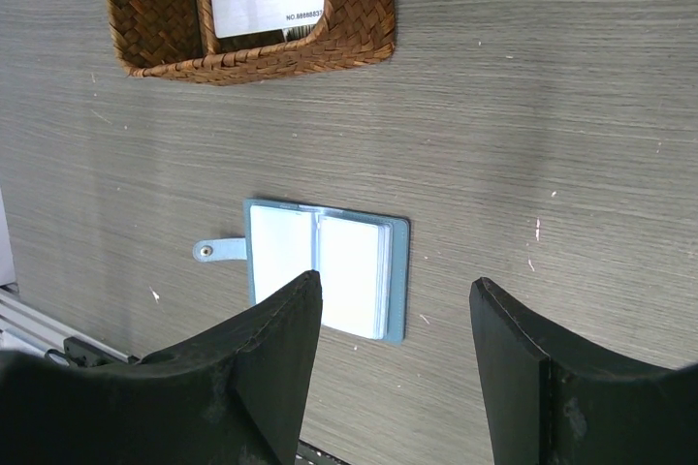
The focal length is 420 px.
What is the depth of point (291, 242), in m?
0.360
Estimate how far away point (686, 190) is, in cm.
24.0
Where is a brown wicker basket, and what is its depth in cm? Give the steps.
Location: (169, 46)
Edges: (114, 42), (394, 42)
Apparent size = 394 − 114 = 280 px
Actual size ≈ 20.2 cm
Distance = focal length × actual size / apparent size = 420 × 20.2 / 280 = 30.3 cm
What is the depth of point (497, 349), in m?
0.104
